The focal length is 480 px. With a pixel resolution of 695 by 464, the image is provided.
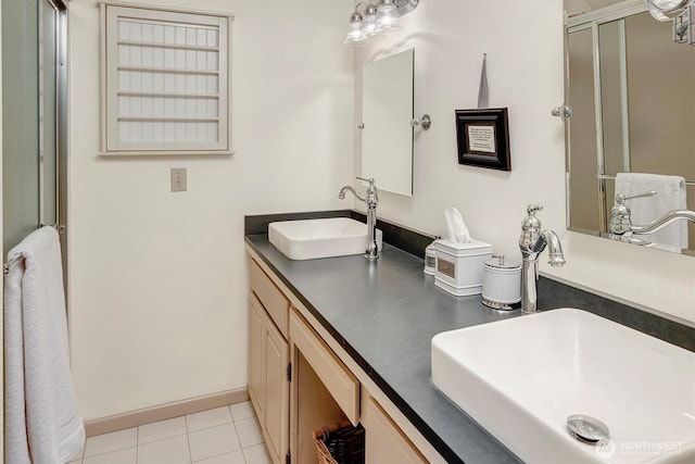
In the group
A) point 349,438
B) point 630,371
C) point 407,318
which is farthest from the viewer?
point 349,438

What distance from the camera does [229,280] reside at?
2.41m

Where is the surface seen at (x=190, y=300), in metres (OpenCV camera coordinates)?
(-0.77, 0.33, 2.36)

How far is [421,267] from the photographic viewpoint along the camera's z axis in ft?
6.05

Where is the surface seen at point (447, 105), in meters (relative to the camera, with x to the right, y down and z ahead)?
(0.37, -0.47, 1.78)

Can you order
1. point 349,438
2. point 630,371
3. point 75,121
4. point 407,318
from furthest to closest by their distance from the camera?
point 75,121 → point 349,438 → point 407,318 → point 630,371

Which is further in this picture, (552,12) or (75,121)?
(75,121)

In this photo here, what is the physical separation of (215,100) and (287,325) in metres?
1.17

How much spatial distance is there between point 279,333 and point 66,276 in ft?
3.31

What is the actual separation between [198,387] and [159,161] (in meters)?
1.13

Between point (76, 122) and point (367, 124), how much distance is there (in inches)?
50.9

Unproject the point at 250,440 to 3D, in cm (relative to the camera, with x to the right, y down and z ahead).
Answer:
(-44, 95, 219)

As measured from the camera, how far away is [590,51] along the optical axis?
1188 millimetres

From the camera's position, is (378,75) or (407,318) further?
(378,75)

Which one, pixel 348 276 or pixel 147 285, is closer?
pixel 348 276

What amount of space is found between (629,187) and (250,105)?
1733 millimetres

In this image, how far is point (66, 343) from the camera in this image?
1.43 m

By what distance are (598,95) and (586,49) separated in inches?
4.8

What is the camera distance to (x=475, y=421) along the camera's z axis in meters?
0.82

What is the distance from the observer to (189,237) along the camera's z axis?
231 centimetres

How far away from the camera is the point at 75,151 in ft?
6.72

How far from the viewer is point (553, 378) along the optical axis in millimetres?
1010

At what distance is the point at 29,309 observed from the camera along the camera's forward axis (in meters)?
1.10
